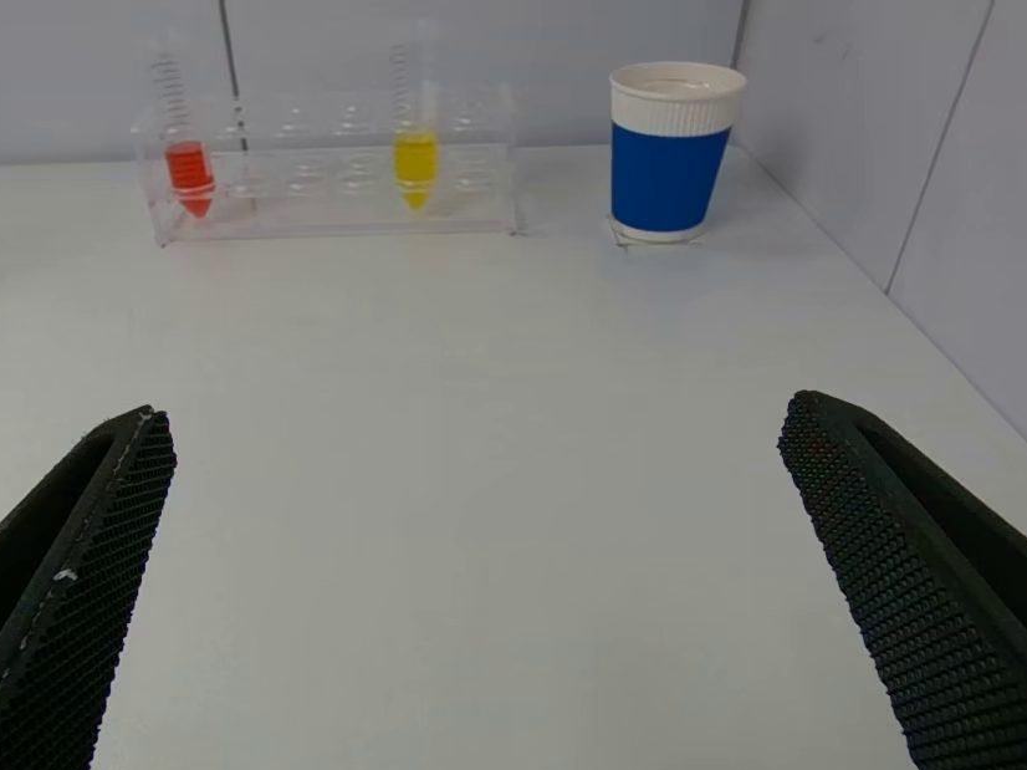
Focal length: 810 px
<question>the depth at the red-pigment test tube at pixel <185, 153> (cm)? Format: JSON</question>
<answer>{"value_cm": 50.9}</answer>
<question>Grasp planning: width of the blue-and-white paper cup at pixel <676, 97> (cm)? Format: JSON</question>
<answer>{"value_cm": 6.3}</answer>
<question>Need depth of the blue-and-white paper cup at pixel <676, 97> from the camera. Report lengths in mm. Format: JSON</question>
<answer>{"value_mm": 442}</answer>
